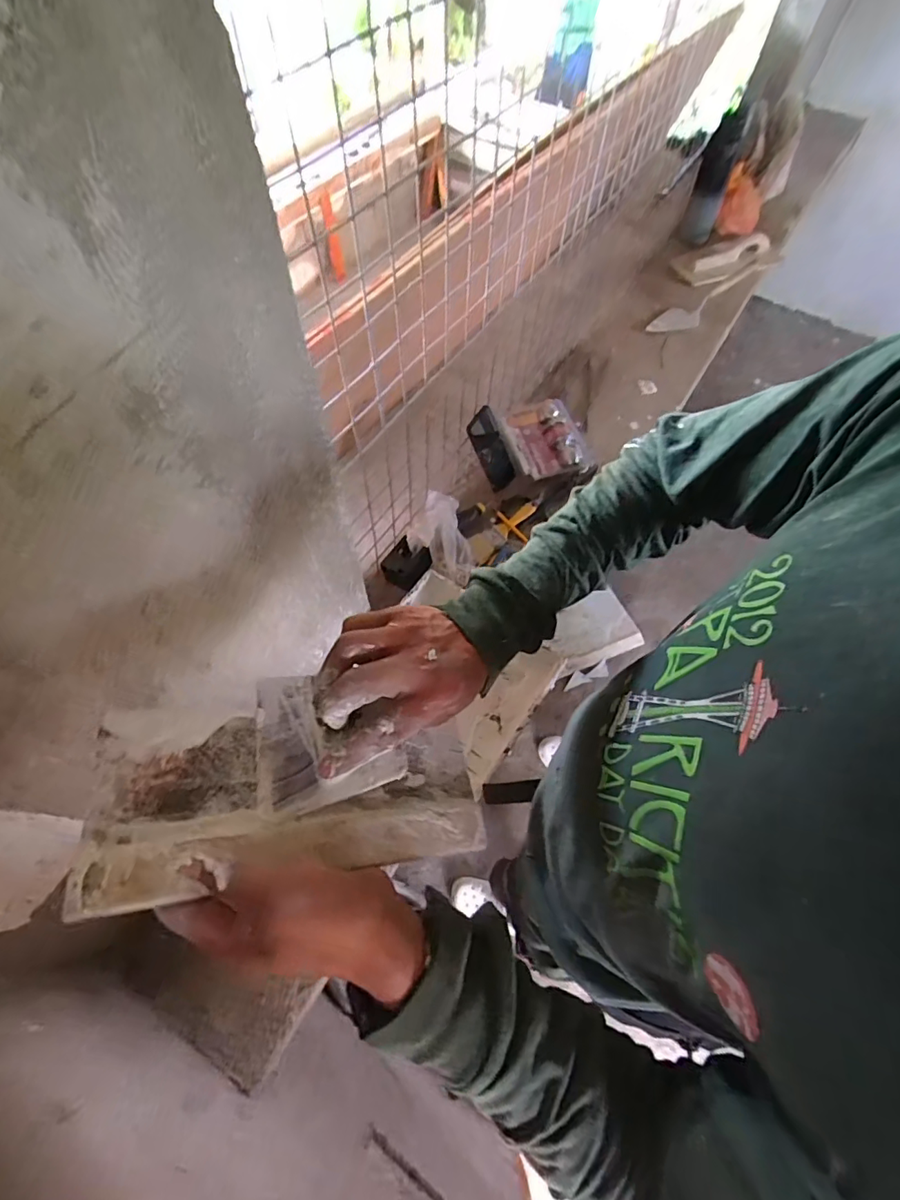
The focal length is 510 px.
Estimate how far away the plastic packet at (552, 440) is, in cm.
113.7
